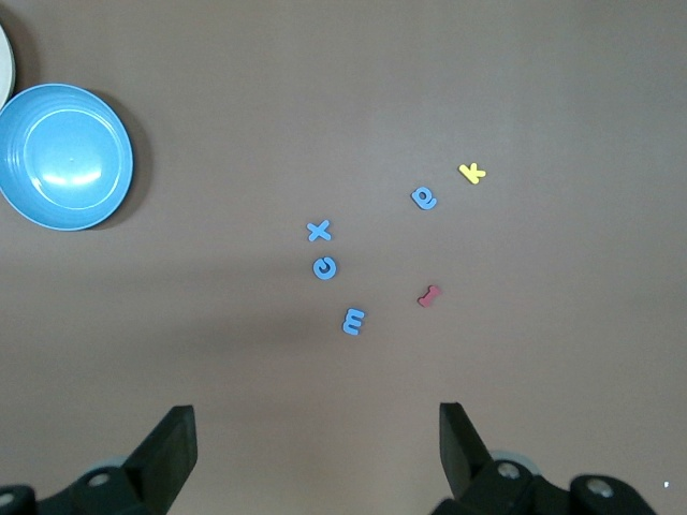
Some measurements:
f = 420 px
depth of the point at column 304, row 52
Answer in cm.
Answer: 56.3
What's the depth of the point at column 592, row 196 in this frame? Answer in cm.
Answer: 57.8
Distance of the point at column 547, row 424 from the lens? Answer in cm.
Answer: 62.3
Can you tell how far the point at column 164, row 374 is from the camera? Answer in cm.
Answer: 62.8
